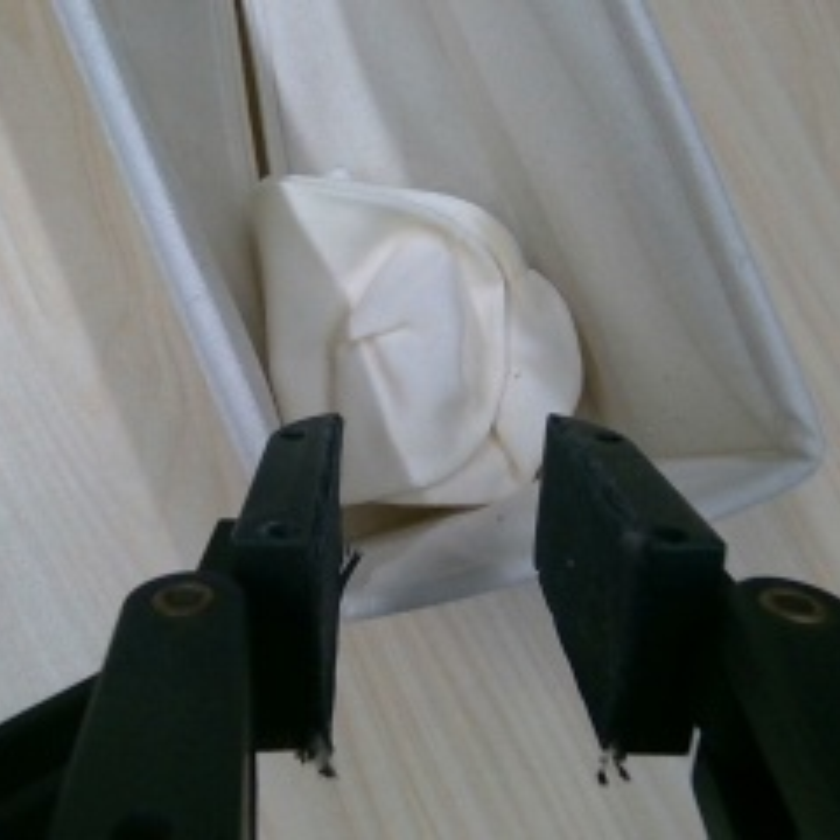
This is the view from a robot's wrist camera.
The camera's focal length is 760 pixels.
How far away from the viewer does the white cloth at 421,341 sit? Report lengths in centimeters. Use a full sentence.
The distance from the camera to the white cloth at 421,341 is 18.9 cm.
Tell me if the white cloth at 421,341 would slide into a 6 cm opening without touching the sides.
No
